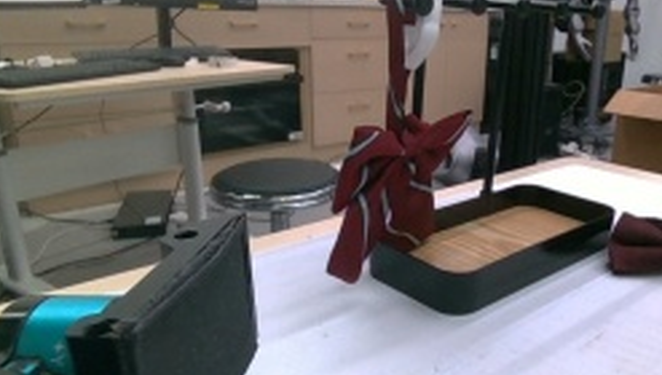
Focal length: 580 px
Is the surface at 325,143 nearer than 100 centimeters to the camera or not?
No
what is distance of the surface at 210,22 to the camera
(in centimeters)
It's 265.3 centimeters away.
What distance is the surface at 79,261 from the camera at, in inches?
Around 80.3 inches.
